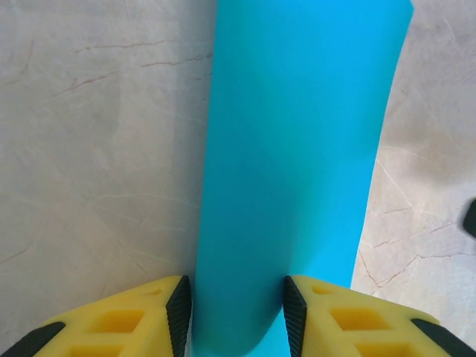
the thin teal-blue paper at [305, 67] L/R of the fingertips = right
tool tip to the thin teal-blue paper along axis (centimetres) = 3
